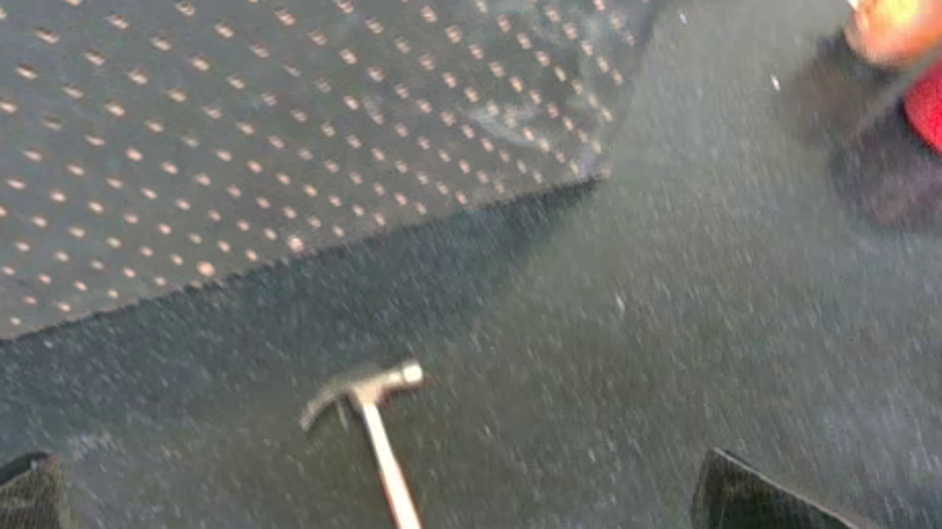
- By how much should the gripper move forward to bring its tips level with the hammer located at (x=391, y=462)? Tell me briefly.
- Close to 175 millimeters.
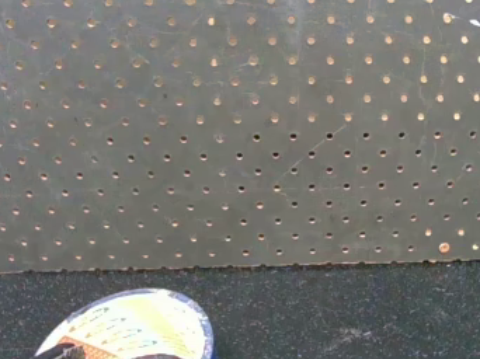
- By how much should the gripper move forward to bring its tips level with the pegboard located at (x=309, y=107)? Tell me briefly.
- Close to 239 millimeters.
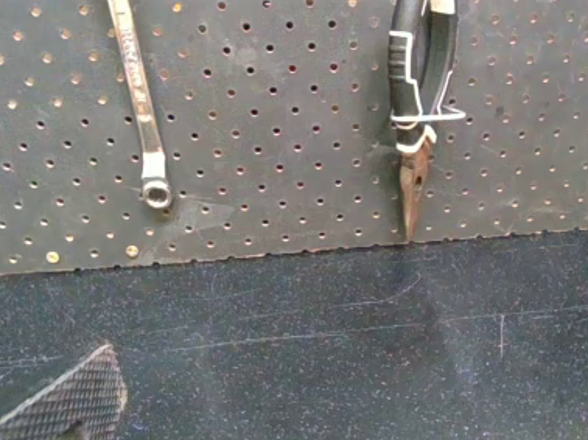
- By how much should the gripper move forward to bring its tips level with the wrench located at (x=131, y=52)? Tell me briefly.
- Close to 214 millimeters.
